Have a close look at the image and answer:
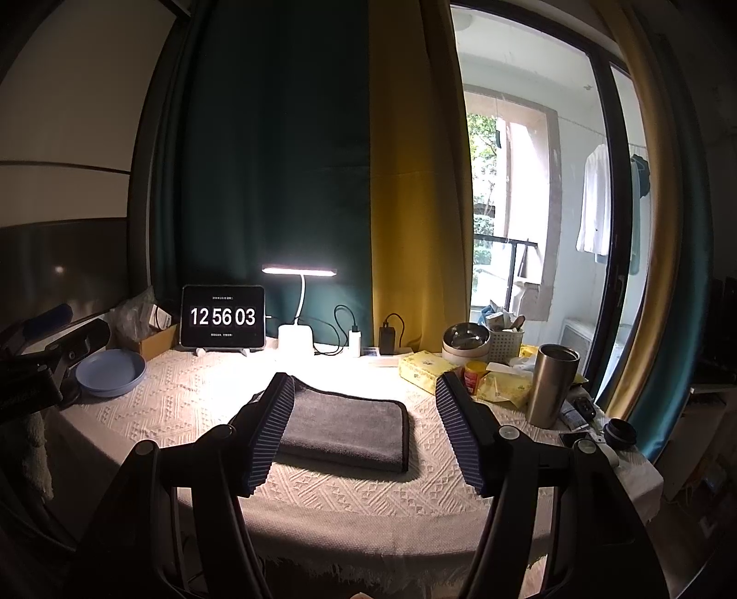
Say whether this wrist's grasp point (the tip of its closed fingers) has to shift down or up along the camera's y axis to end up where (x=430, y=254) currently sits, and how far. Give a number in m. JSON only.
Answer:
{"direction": "up", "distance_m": 0.153}

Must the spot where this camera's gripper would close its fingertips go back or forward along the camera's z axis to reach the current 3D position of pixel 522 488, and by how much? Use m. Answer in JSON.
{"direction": "back", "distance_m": 0.076}

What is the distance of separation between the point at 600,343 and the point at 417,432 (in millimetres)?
976

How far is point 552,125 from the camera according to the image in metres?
1.751

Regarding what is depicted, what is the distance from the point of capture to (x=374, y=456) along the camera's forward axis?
1.220 ft

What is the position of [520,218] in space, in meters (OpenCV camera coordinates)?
(1.431, -0.763, 2.262)

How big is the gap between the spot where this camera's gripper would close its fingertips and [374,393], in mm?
493

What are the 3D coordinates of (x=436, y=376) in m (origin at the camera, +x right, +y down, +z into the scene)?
(0.151, 0.160, 0.576)

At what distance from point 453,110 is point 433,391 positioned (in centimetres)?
68.0

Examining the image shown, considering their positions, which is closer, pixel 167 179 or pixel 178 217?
pixel 167 179

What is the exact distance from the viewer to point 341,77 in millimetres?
591

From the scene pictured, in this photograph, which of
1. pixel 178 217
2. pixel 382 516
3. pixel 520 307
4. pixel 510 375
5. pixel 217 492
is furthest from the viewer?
pixel 520 307

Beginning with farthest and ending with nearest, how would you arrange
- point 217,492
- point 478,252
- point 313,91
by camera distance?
point 478,252 > point 313,91 > point 217,492

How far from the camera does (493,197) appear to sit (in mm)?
2296

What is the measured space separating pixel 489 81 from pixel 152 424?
290.2 cm

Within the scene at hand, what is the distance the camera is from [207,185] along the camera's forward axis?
2.242 feet

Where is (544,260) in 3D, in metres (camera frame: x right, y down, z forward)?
(1.538, -0.347, 2.081)

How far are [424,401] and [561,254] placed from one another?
225.5cm

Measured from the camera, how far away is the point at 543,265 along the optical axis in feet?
6.866

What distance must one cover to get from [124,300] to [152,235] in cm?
21.9

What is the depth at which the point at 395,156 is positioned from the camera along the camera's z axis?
0.662 metres

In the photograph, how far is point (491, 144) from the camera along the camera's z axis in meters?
2.120

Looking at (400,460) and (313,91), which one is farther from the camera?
(313,91)

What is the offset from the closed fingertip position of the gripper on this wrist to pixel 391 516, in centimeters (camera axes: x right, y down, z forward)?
(3.1, 23.8, 15.5)

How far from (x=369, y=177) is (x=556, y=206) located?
212.3 centimetres

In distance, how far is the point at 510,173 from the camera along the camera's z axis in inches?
85.94

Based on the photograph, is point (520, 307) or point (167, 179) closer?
point (167, 179)
